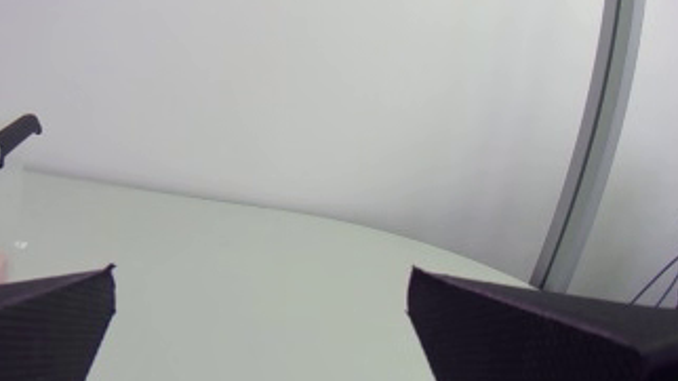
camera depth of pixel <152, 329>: 16.9 inches
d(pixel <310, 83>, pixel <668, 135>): 36.1 inches
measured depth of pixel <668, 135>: 39.4 inches
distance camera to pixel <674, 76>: 37.4 inches
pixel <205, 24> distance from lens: 27.9 inches
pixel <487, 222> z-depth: 37.4 inches
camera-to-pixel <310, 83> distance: 30.7 inches
